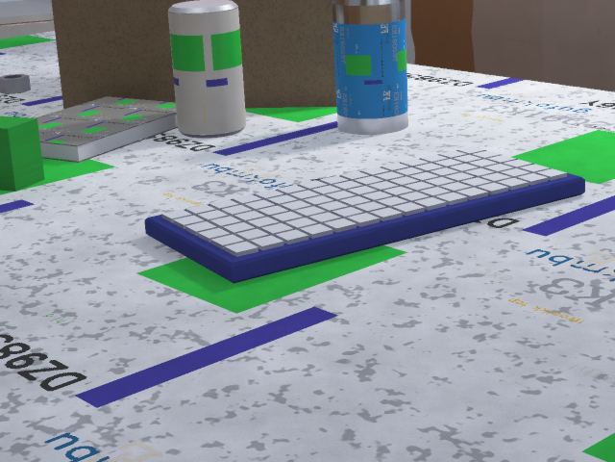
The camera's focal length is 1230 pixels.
Query: Which is closer to the camera if you compare the nut at (14,84) and the can at (208,67)?
Result: can
Query: How far from the camera would you say the spot at (541,361) is (mm)?
Result: 639
Query: I need to know which is nearer the camera, the book at (103,127) or the keyboard at (356,211).
Result: keyboard
Query: Could you estimate how far the spot at (411,81) is from the camera (mm)?
Result: 1372
